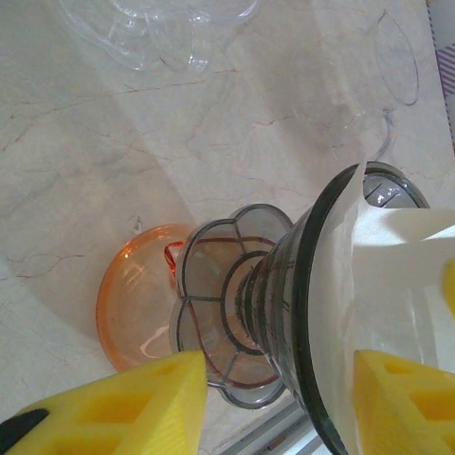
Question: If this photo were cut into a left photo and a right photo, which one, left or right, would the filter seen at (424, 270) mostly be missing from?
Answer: Left

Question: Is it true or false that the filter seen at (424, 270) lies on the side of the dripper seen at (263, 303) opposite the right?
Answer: False

